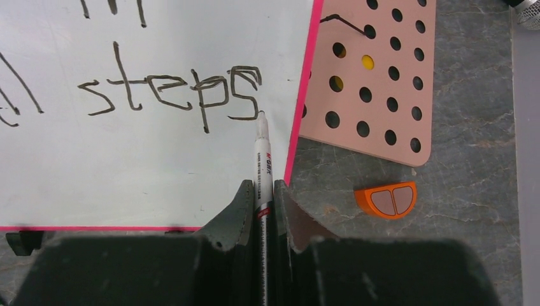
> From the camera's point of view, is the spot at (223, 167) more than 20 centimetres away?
yes
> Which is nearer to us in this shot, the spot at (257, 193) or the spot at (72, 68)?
the spot at (257, 193)
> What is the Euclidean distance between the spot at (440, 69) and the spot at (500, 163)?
approx. 15.2 centimetres
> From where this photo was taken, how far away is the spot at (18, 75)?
approx. 18.5 centimetres
